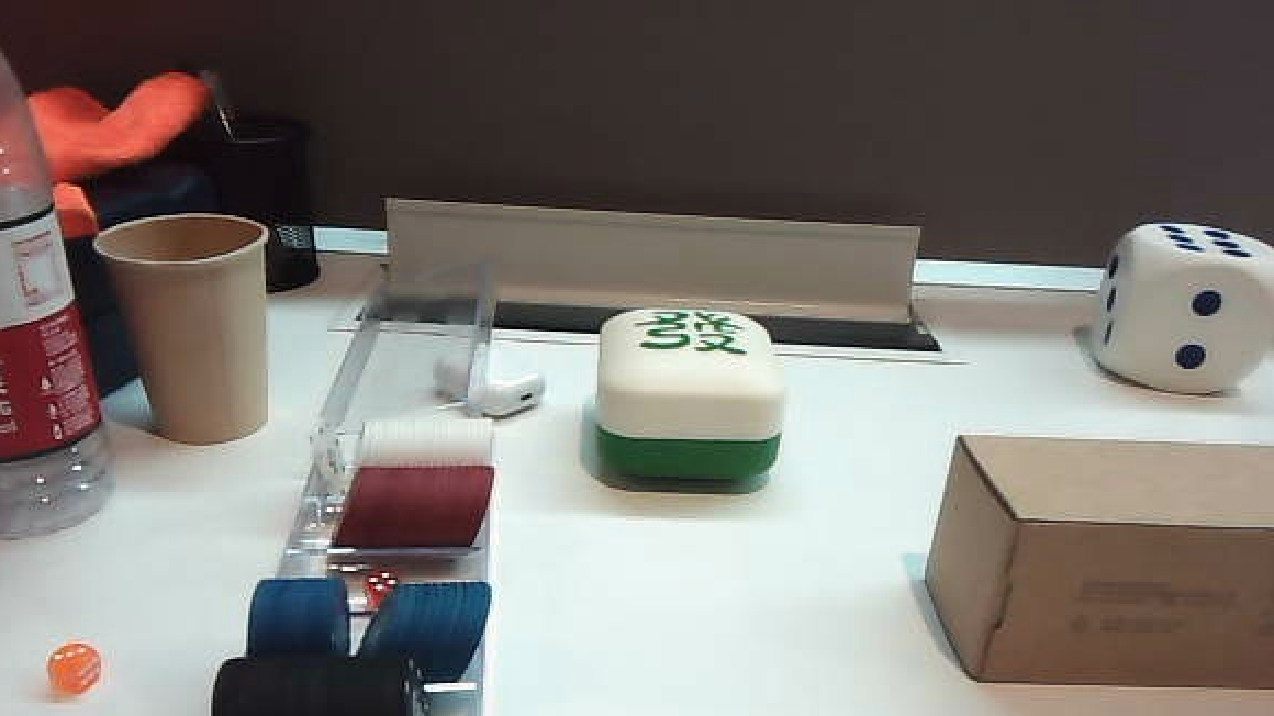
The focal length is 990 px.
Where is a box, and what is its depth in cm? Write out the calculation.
Pixel: (1143, 563)
Opposite edges: (1116, 684), (1122, 442)
Apparent size = √((1122 - 1116)² + (684 - 442)²) = 242 px
Actual size ≈ 8.9 cm
Depth = focal length × actual size / apparent size = 990 × 8.9 / 242 = 36.4 cm
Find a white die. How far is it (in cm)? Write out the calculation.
Pixel: (1191, 293)
Opposite edges: (1172, 389), (1204, 227)
Apparent size = √((1204 - 1172)² + (389 - 227)²) = 165 px
Actual size ≈ 9.9 cm
Depth = focal length × actual size / apparent size = 990 × 9.9 / 165 = 59.4 cm
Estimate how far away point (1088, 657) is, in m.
0.351
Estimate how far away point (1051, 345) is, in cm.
64.8
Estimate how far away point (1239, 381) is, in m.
0.586
